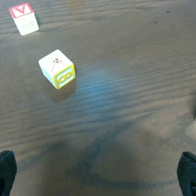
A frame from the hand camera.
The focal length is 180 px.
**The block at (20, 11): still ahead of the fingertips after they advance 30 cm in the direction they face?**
no

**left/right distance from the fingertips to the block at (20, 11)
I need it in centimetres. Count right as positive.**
-11.0

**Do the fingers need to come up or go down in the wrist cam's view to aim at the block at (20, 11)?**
up

